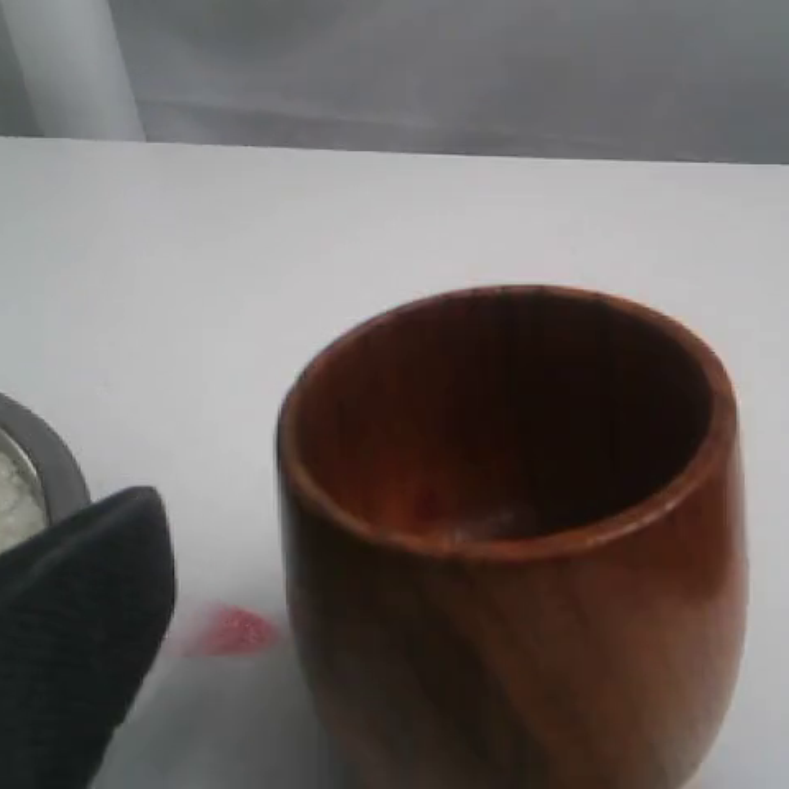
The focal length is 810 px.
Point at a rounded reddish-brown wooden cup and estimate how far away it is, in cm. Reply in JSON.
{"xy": [507, 658], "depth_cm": 9.7}
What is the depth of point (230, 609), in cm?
18.9
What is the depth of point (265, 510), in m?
0.216
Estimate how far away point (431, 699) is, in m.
0.102
